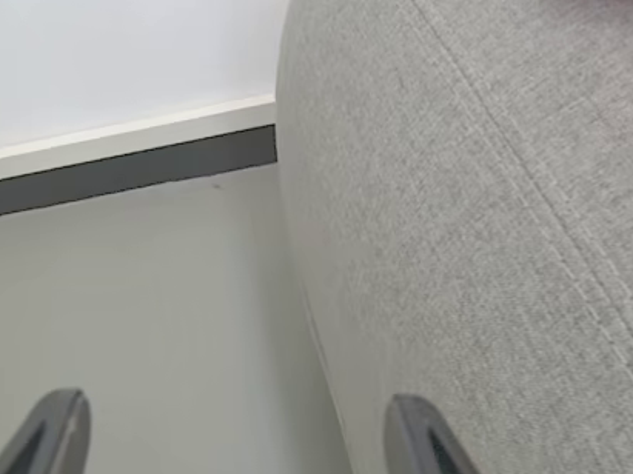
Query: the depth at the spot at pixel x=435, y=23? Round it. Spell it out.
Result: Twenty-seven centimetres.
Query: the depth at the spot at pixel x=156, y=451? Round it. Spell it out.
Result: Fifty-one centimetres.
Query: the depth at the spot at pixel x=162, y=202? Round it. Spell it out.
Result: Seventy-two centimetres.
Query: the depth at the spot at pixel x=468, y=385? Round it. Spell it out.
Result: Twenty centimetres.
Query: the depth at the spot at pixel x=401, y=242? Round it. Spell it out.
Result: Twenty-five centimetres.
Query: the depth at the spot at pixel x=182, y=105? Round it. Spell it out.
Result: Sixty-nine centimetres.
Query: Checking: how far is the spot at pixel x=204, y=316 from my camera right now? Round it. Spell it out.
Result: Sixty-one centimetres.
